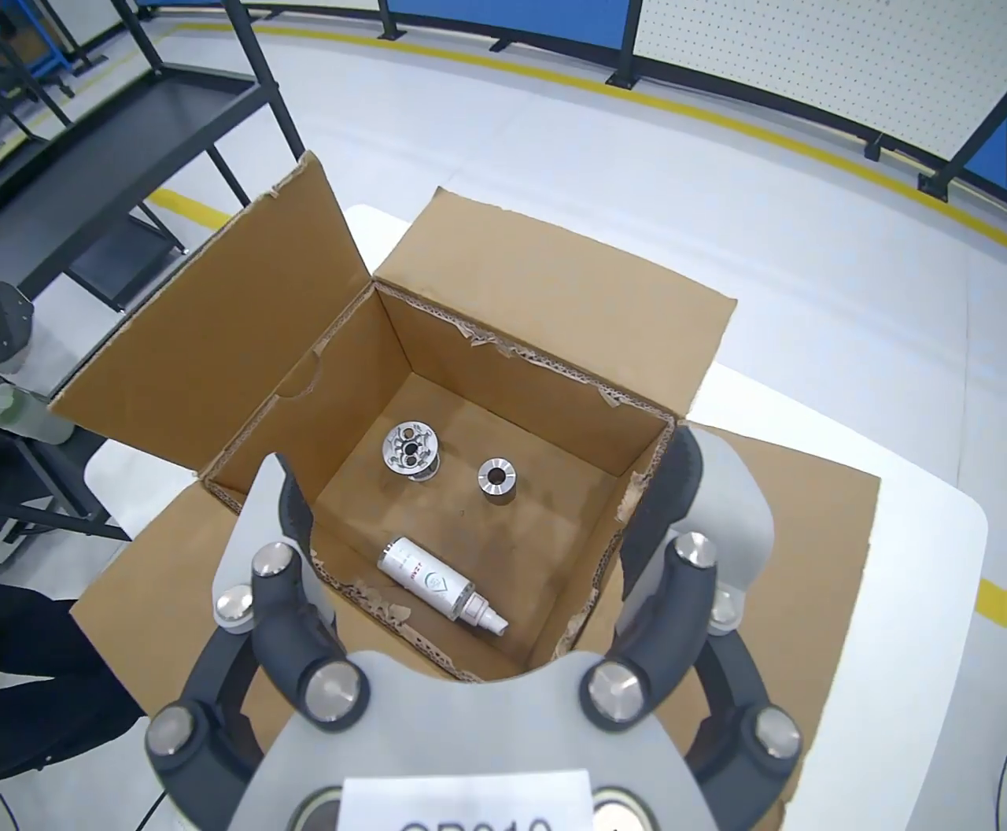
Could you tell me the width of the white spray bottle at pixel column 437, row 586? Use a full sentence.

Width-wise, the white spray bottle at pixel column 437, row 586 comes in at 3.8 centimeters.

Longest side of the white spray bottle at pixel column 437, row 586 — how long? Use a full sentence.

The span of the white spray bottle at pixel column 437, row 586 along its longest direction is 13.4 centimeters.

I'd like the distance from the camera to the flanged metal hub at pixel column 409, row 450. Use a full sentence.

The distance between the lens and the flanged metal hub at pixel column 409, row 450 is 39.7 centimeters.

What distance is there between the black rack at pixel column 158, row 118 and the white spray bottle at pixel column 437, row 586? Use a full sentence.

Going straight from the black rack at pixel column 158, row 118 to the white spray bottle at pixel column 437, row 586 covers 84.6 centimeters.

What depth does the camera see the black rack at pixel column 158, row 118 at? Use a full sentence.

Relative to the camera, the black rack at pixel column 158, row 118 sits at a depth of 56.5 centimeters.

